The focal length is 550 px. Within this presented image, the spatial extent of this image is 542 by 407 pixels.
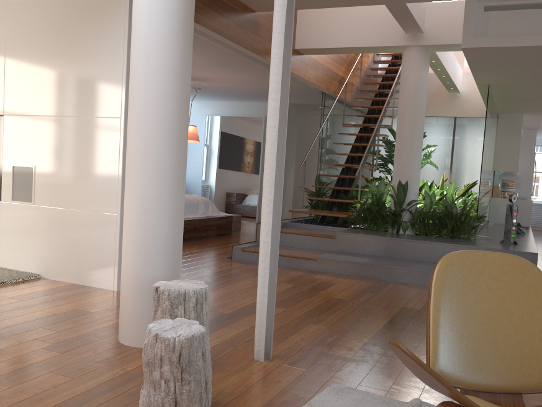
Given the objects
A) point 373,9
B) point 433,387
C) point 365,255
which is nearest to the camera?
point 433,387

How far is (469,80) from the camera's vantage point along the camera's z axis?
10199 mm

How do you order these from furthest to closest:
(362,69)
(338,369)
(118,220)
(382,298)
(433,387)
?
(362,69)
(382,298)
(118,220)
(338,369)
(433,387)

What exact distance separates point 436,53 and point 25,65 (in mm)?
5096

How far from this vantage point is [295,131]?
11129mm

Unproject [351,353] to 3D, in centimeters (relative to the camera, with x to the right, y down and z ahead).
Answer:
(45, 85, 307)

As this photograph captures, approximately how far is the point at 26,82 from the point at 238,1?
224 cm

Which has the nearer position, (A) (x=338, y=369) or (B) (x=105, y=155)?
(A) (x=338, y=369)

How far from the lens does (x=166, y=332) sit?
2167 millimetres

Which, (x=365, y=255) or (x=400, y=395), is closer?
(x=400, y=395)

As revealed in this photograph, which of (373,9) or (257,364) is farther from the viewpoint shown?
(373,9)

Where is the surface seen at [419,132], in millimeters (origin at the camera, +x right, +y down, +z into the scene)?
(1757, -837, 6492)

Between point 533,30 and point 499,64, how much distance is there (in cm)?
72

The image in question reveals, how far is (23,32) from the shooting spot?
15.1ft

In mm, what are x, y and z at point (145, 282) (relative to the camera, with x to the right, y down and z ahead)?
(-670, 422, 2955)

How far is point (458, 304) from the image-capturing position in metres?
1.96

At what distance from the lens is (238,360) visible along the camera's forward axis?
286cm

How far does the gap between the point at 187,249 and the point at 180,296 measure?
4167 millimetres

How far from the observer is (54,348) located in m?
2.88

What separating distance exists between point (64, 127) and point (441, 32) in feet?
14.0

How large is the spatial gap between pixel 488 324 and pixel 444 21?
514cm

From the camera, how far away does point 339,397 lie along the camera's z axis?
95.8 inches

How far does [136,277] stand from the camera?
2957mm
